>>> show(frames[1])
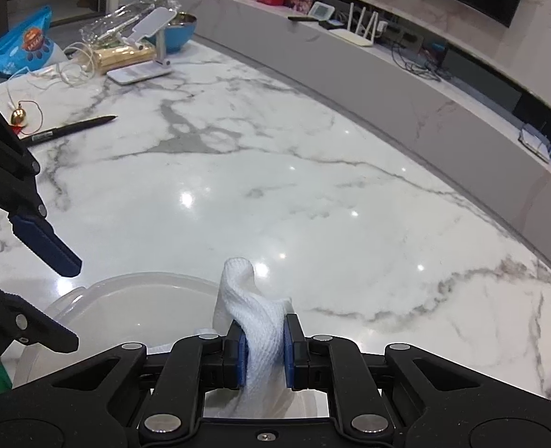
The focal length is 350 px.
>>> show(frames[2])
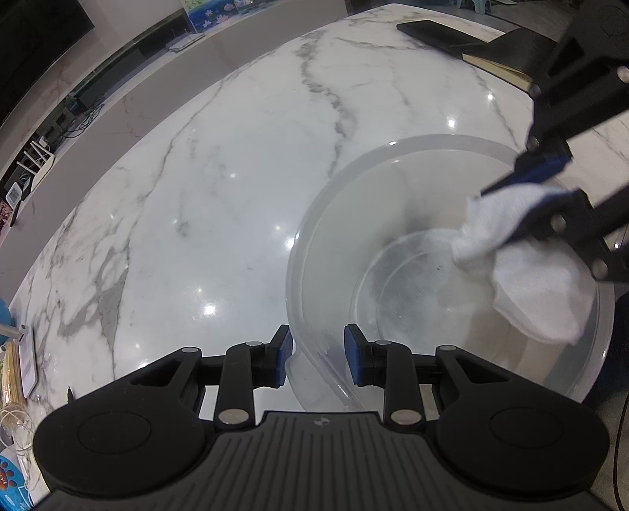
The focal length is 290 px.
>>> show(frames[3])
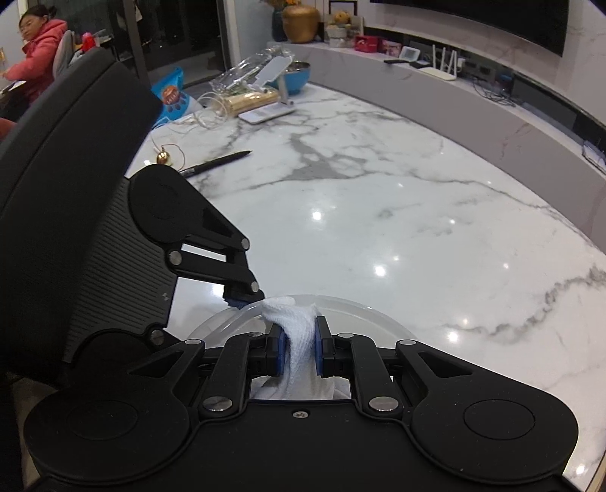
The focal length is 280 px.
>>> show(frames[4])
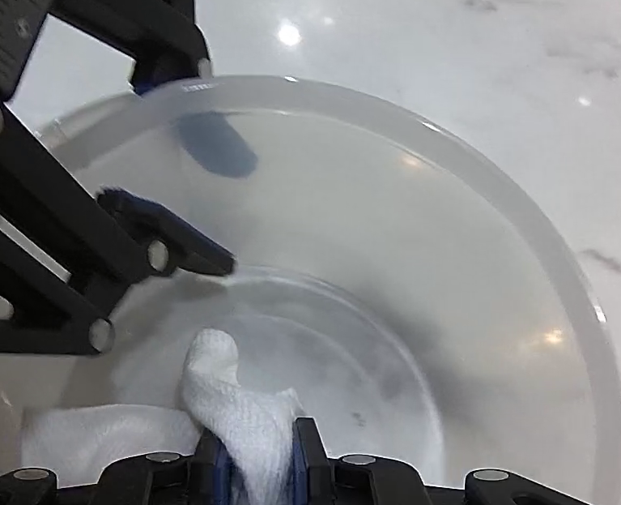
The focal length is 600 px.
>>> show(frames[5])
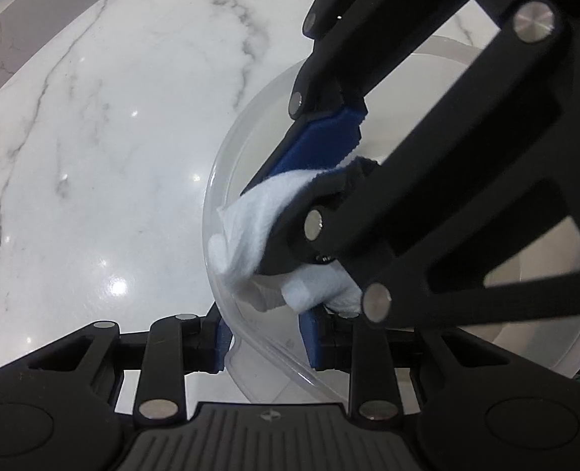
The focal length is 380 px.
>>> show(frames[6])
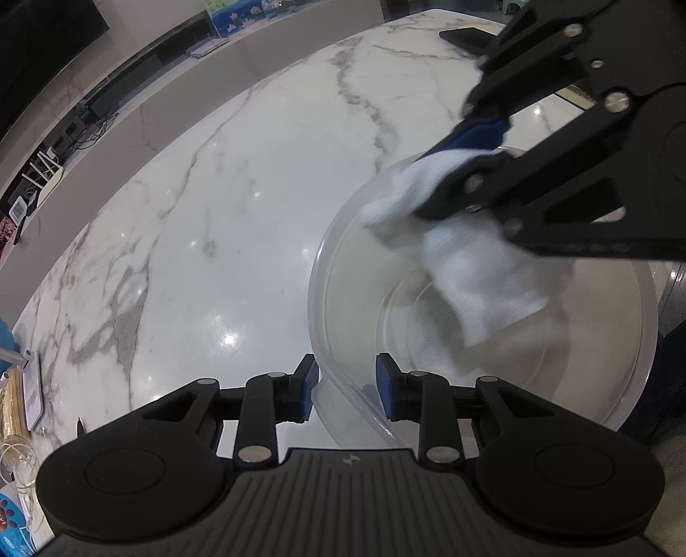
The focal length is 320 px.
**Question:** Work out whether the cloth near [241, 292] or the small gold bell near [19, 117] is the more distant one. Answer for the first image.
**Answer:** The small gold bell

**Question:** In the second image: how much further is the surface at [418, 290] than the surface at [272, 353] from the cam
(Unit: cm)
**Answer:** Approximately 8.5cm

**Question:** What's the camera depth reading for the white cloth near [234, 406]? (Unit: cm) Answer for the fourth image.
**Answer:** Approximately 12.8cm

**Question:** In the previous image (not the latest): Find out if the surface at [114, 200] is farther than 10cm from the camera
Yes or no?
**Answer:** Yes

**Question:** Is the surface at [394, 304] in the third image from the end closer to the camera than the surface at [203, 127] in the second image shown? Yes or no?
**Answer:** Yes

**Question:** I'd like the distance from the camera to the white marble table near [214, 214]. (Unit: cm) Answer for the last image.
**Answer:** Approximately 29.0cm

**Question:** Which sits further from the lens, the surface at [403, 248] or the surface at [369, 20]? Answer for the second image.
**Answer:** The surface at [369, 20]

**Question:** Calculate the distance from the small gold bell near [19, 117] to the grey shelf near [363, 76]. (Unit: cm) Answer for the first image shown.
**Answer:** Approximately 136.6cm

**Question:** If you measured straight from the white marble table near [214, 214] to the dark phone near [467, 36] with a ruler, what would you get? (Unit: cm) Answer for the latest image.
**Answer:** Approximately 44.6cm

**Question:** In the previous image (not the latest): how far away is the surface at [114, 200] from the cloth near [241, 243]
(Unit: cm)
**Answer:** Approximately 17.2cm

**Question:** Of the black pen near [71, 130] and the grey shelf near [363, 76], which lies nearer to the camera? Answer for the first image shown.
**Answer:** The black pen

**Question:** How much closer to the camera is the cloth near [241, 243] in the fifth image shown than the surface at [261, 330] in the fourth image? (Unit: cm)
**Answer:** 9.2cm

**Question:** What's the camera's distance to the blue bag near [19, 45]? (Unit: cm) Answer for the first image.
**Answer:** Approximately 52.2cm

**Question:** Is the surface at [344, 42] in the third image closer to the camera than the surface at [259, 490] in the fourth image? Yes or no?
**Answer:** No

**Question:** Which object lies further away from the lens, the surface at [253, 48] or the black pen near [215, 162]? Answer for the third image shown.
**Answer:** The surface at [253, 48]

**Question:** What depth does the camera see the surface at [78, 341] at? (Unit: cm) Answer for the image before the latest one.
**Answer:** Approximately 8.3cm

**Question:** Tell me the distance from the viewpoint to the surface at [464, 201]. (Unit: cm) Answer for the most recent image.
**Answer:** Approximately 11.2cm

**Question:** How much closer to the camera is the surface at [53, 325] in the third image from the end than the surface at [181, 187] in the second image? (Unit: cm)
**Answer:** 18.3cm

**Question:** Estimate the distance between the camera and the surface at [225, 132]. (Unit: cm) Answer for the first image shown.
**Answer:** Approximately 46.2cm

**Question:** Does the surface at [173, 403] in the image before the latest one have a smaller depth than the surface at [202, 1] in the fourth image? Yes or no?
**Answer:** Yes

